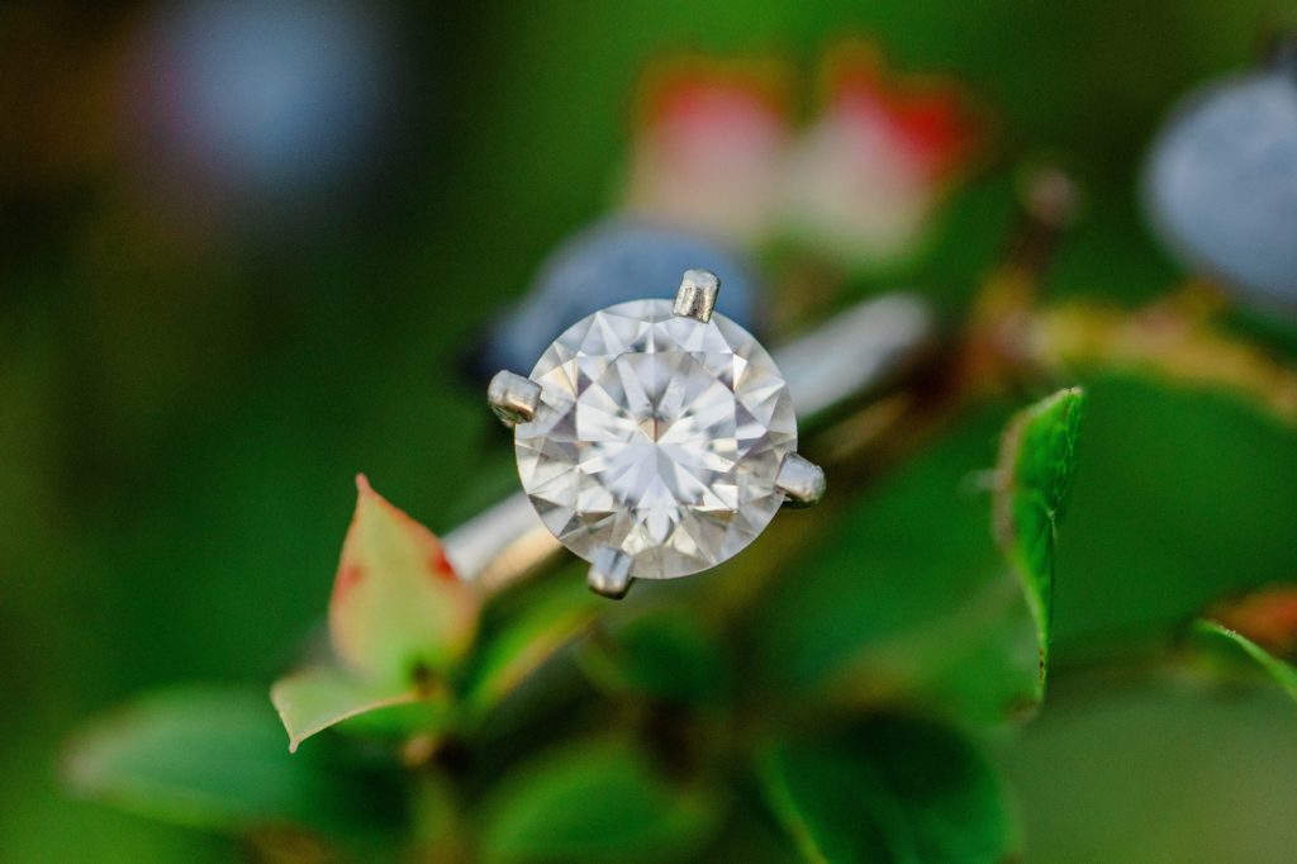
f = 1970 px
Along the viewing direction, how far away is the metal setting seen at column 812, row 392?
57mm.
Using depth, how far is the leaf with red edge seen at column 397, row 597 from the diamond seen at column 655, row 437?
8mm.
